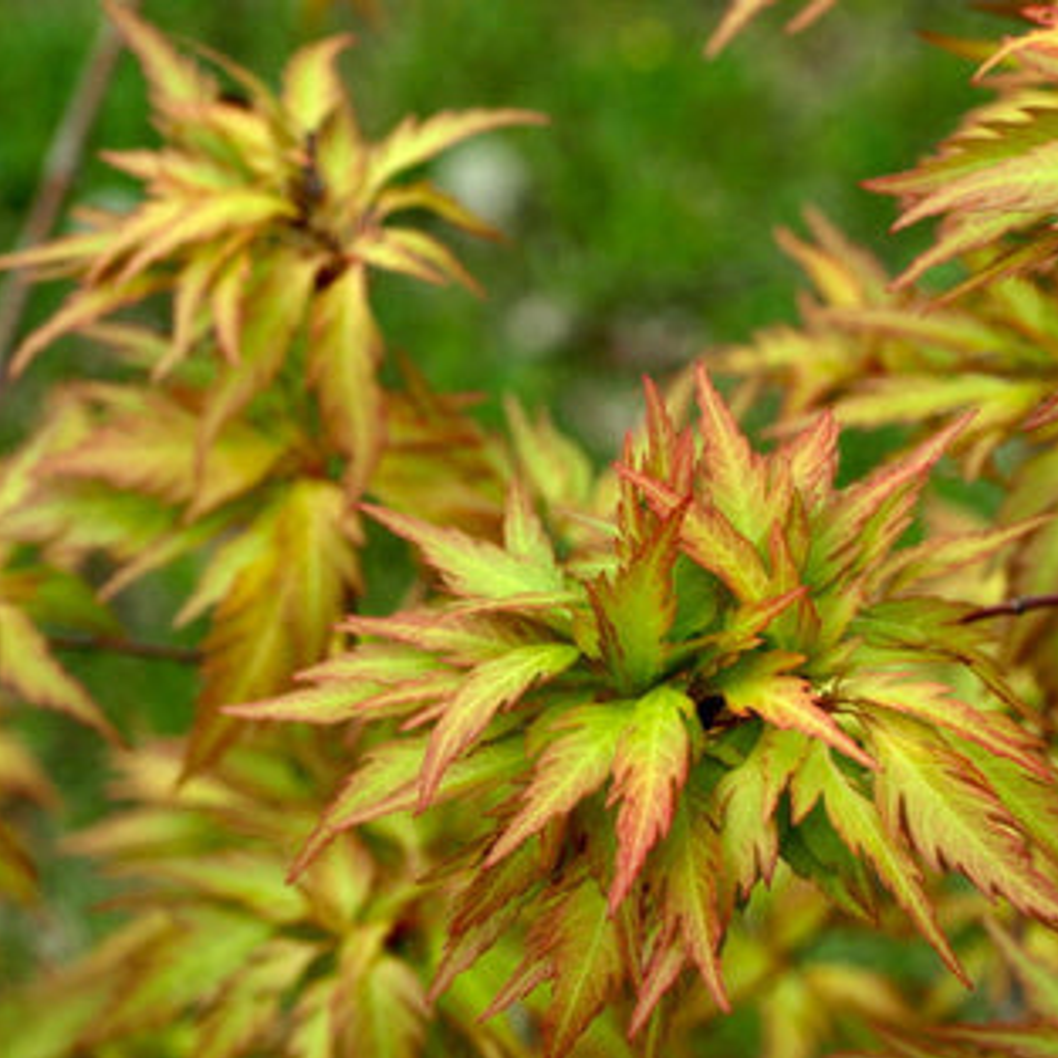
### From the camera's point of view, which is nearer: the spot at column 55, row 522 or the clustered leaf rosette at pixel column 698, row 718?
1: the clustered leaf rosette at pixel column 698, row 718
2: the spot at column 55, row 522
1

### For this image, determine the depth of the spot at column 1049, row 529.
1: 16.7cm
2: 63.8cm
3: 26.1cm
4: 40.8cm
4

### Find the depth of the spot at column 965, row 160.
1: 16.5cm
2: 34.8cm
2

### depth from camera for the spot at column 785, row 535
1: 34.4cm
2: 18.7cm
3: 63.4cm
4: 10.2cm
1

